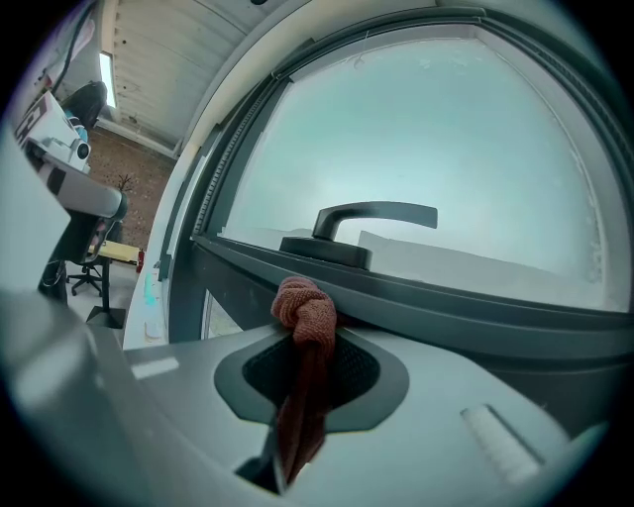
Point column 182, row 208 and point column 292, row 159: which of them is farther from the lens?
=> point column 182, row 208
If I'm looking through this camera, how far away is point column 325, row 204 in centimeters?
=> about 21.8 cm
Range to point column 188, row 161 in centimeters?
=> about 200.3 cm
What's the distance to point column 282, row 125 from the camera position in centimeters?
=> about 38.4 cm
